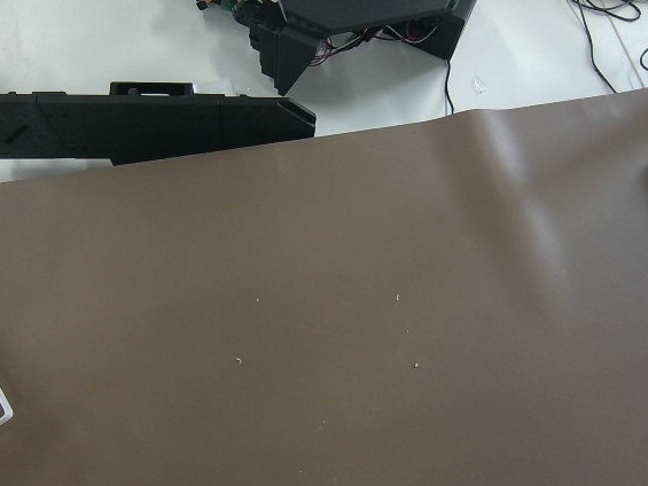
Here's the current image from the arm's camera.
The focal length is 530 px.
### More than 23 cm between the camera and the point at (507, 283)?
yep

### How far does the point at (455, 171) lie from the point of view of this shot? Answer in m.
0.623

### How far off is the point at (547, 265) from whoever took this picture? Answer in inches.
23.5

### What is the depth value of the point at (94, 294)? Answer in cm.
52.8

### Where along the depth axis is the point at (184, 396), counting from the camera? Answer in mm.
505

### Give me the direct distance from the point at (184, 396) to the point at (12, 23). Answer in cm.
60.1

